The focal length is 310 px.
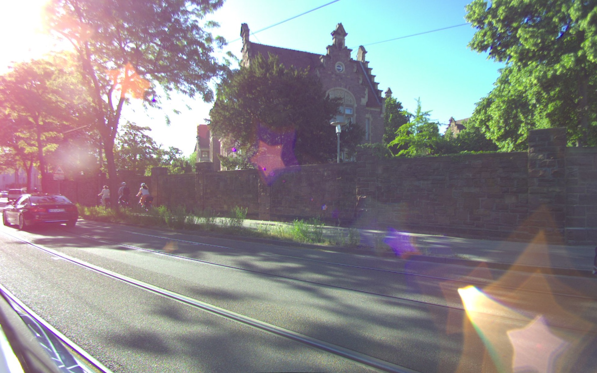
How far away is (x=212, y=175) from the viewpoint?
52.1 feet

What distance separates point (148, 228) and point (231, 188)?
4.07m

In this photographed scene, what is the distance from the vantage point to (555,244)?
24.1 feet

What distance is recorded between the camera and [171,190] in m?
18.3

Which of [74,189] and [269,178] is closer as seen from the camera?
[269,178]

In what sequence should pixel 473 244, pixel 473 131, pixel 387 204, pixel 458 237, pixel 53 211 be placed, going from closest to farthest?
pixel 473 244
pixel 458 237
pixel 387 204
pixel 53 211
pixel 473 131

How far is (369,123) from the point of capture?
123ft

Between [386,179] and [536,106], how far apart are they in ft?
29.3

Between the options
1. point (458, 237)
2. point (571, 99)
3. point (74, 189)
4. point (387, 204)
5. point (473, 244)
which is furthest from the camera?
point (74, 189)

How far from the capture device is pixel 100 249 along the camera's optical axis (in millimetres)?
8436

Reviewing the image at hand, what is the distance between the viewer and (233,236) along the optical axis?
379 inches

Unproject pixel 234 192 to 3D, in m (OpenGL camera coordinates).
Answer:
(-2.82, -0.33, -14.82)

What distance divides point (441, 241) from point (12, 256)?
10.4m

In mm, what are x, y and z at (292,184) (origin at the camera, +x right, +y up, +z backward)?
(-66, 38, -12631)

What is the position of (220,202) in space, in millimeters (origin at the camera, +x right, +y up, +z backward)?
(-3672, -832, -15471)

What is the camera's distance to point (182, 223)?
11465 mm

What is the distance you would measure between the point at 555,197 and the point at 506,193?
0.98 m

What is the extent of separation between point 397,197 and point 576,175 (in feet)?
14.2

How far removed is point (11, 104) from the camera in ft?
79.5

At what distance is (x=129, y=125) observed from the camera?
144 ft

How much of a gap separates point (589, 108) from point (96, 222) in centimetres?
2383

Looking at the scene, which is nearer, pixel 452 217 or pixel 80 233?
pixel 452 217

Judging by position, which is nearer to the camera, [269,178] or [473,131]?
[269,178]
